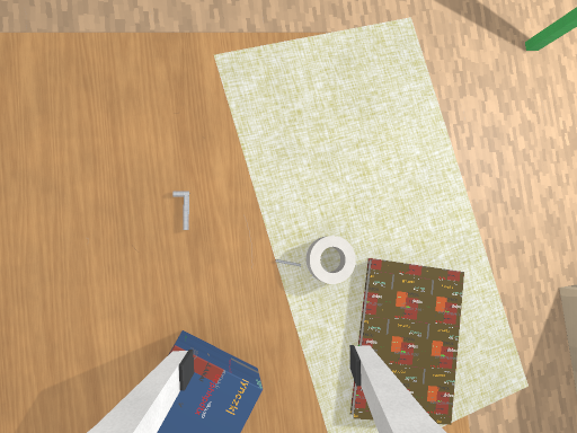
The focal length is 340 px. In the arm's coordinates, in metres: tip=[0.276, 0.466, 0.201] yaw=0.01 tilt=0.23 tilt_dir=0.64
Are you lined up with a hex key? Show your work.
Hex key: pixel (185, 208)
Spot straight below the gripper: (243, 287)
Offset right in the picture ≈ -0.066 m
Offset up in the picture ≈ 0.096 m
Picture right, in the arm's axes = (cos(yaw), sin(yaw)) = (cos(0.01), sin(0.01)) = (1.000, 0.010)
Picture up, in the arm's axes = (-sin(yaw), cos(yaw)) = (-0.010, 1.000)
Move = offset right * picture right + offset up * picture up = -0.066 * (1.000, 0.010) + 0.096 * (-0.010, 1.000) = (-0.067, 0.095) m
Goal = tip + move = (0.276, 0.466) + (-0.067, 0.095) = (0.209, 0.561) m
Length of the move = sqrt((-0.067)^2 + 0.095^2) = 0.116 m
Lined up (within 0.02 m)? 0.116 >= 0.02, so no
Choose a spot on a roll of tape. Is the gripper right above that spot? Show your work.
Roll of tape: pixel (343, 266)
Spot straight below the gripper: (243, 287)
Offset right in the picture ≈ 0.121 m
Offset up in the picture ≈ 0.021 m
Picture right, in the arm's axes = (cos(yaw), sin(yaw)) = (cos(0.01), sin(0.01)) = (1.000, 0.010)
Picture up, in the arm's axes = (-sin(yaw), cos(yaw)) = (-0.010, 1.000)
Move = offset right * picture right + offset up * picture up = 0.121 * (1.000, 0.010) + 0.021 * (-0.010, 1.000) = (0.121, 0.022) m
Goal = tip + move = (0.276, 0.466) + (0.121, 0.022) = (0.397, 0.488) m
Length of the move = sqrt(0.121^2 + 0.022^2) = 0.123 m
Lined up (within 0.02 m)? 0.123 >= 0.02, so no
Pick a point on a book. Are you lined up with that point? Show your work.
Book: pixel (413, 332)
Spot straight below the gripper: (243, 287)
Offset right in the picture ≈ 0.212 m
Offset up in the picture ≈ -0.066 m
Picture right, in the arm's axes = (cos(yaw), sin(yaw)) = (cos(0.01), sin(0.01)) = (1.000, 0.010)
Picture up, in the arm's axes = (-sin(yaw), cos(yaw)) = (-0.010, 1.000)
Move = offset right * picture right + offset up * picture up = 0.212 * (1.000, 0.010) + (-0.066) * (-0.010, 1.000) = (0.213, -0.064) m
Goal = tip + move = (0.276, 0.466) + (0.213, -0.064) = (0.489, 0.402) m
Length of the move = sqrt(0.213^2 + (-0.064)^2) = 0.222 m
Lined up (within 0.02 m)? 0.222 >= 0.02, so no
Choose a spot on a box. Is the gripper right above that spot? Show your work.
Box: pixel (213, 391)
Spot straight below the gripper: (243, 287)
Offset right in the picture ≈ -0.034 m
Offset up in the picture ≈ -0.093 m
Picture right, in the arm's axes = (cos(yaw), sin(yaw)) = (cos(0.01), sin(0.01)) = (1.000, 0.010)
Picture up, in the arm's axes = (-sin(yaw), cos(yaw)) = (-0.010, 1.000)
Move = offset right * picture right + offset up * picture up = -0.034 * (1.000, 0.010) + (-0.093) * (-0.010, 1.000) = (-0.033, -0.093) m
Goal = tip + move = (0.276, 0.466) + (-0.033, -0.093) = (0.243, 0.373) m
Length of the move = sqrt((-0.033)^2 + (-0.093)^2) = 0.099 m
Lined up (within 0.02 m)? 0.099 >= 0.02, so no
